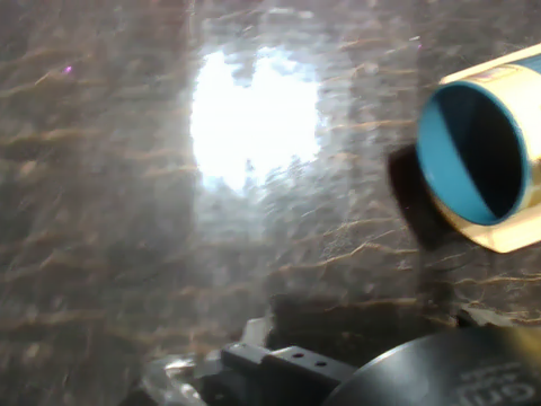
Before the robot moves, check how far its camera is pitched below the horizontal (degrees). 89 degrees.
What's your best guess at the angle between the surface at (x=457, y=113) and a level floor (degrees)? 36 degrees.
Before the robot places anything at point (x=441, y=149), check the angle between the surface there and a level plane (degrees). 6 degrees.
